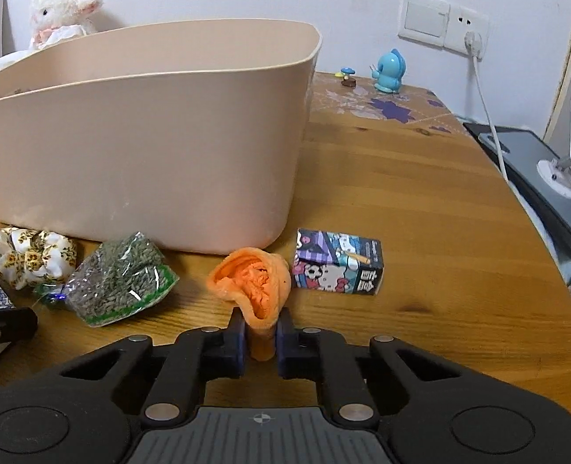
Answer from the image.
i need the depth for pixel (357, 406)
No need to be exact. 0.06 metres
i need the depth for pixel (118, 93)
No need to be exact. 0.11 metres
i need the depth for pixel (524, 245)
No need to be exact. 0.23 metres
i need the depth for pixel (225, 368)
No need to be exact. 0.09 metres
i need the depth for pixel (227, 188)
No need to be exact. 0.15 metres
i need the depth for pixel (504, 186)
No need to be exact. 0.30 metres
